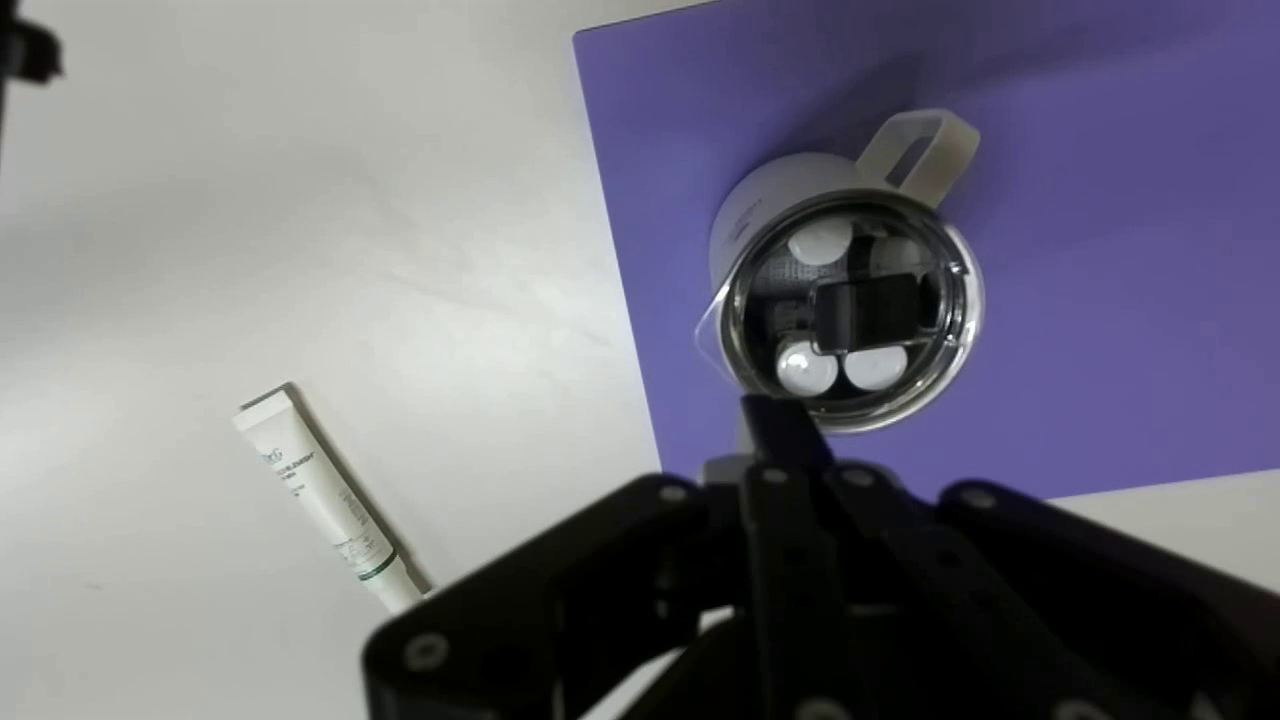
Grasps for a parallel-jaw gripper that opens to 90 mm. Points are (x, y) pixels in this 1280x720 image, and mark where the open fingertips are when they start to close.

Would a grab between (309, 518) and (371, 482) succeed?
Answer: Yes

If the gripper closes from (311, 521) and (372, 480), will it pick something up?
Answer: Yes

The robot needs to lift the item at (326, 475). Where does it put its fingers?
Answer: [[302, 525], [381, 479]]

